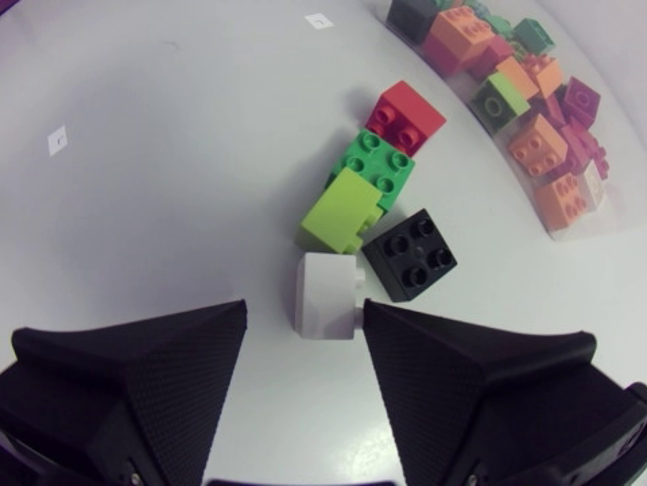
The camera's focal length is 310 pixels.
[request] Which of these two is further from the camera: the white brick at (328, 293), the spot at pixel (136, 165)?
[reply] the spot at pixel (136, 165)
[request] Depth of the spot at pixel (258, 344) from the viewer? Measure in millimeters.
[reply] 131 millimeters
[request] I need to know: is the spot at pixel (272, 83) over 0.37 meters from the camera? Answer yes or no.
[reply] no
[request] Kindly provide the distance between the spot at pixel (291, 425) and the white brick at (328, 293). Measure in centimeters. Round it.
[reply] 7 centimeters
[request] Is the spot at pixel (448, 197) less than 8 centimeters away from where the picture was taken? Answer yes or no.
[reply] no
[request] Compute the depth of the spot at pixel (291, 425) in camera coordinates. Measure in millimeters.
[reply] 125 millimeters
